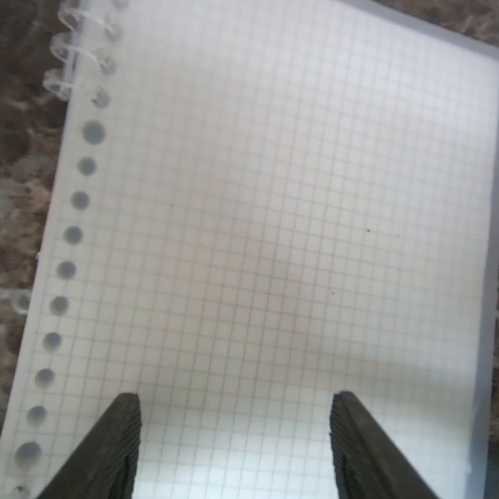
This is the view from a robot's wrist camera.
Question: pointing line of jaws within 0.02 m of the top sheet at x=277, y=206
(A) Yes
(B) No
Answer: (B)

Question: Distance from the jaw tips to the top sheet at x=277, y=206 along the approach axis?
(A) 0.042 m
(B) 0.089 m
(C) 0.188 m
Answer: (A)

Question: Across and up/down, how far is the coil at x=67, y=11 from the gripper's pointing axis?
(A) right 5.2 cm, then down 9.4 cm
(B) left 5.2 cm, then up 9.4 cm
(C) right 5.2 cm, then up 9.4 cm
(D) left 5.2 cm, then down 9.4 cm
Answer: (B)

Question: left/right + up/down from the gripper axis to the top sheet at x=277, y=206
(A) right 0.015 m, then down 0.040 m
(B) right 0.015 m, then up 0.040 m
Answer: (B)

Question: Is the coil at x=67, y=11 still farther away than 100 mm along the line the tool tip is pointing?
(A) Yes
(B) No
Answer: (B)

